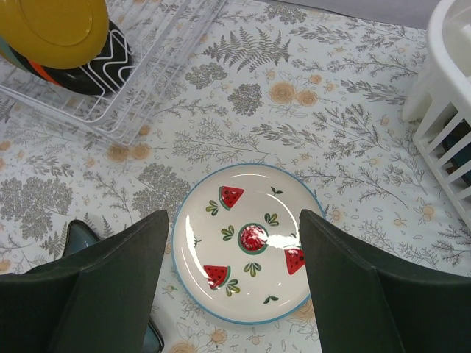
Which side of the image centre is crowded by the dish at (x=57, y=33), left or right?
Options: left | right
left
Would cropping away the right half of this picture keep the part of the dish at (x=57, y=33) in view?
Options: yes | no
yes
